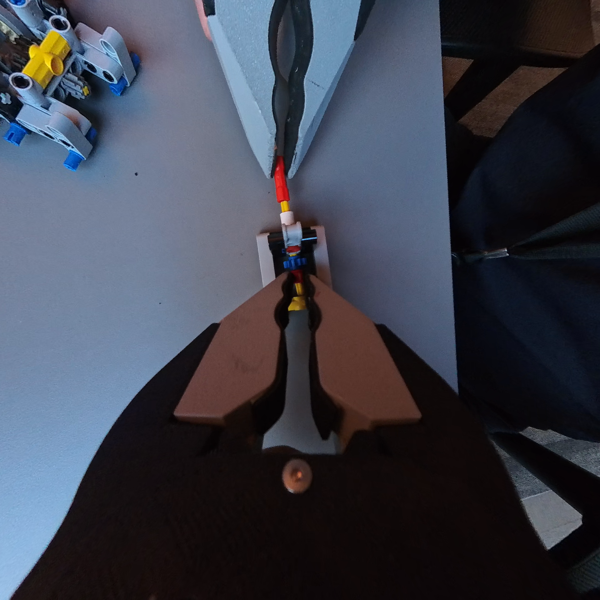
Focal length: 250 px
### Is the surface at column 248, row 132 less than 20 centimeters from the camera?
Yes

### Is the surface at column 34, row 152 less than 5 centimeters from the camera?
No

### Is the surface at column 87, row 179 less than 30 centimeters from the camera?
Yes

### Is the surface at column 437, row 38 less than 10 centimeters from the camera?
No

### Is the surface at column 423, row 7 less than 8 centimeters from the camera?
No

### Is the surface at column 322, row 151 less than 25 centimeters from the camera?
Yes

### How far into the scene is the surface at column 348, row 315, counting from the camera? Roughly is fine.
10 centimeters

